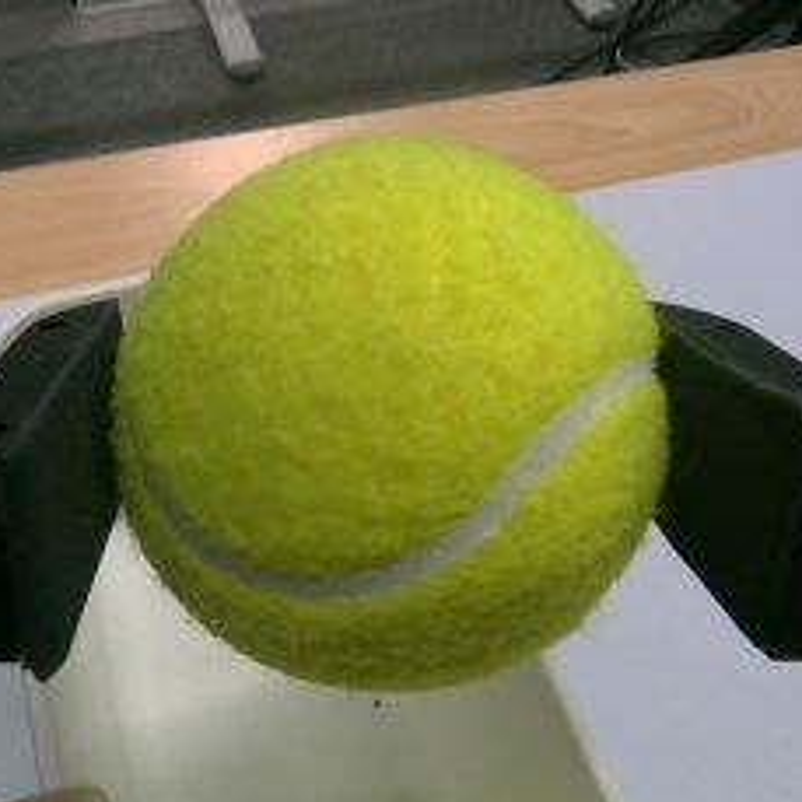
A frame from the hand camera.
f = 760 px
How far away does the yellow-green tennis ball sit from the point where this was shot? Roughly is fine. About 0.06 metres.
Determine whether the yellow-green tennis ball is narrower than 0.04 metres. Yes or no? no
